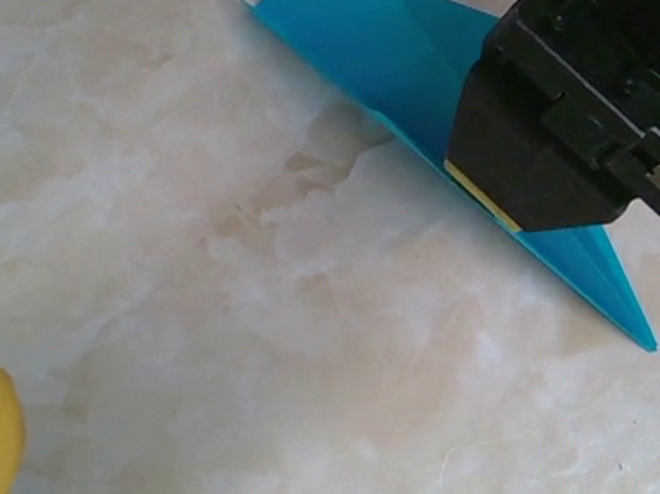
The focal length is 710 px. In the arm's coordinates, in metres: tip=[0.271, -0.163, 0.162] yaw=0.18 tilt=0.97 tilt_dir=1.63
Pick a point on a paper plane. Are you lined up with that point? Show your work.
Paper plane: at (380, 45)
Going straight down, the gripper lands at: (287, 485)
Offset right in the image ≈ 0.026 m
Offset up in the image ≈ 0.164 m
Image right, in the arm's axes = (cos(yaw), sin(yaw)) = (cos(0.18), sin(0.18)) = (0.984, 0.179)
Image up, in the arm's axes = (-sin(yaw), cos(yaw)) = (-0.179, 0.984)
Move = offset right × image right + offset up × image up = 0.026 × (0.984, 0.179) + 0.164 × (-0.179, 0.984) = (-0.004, 0.166) m
Target = tip + move = (0.271, -0.163) + (-0.004, 0.166) = (0.267, 0.003) m
Length of the move = √((-0.004)² + 0.166²) = 0.166 m
Lined up (within 0.02 m)? 0.166 ≥ 0.02, so no
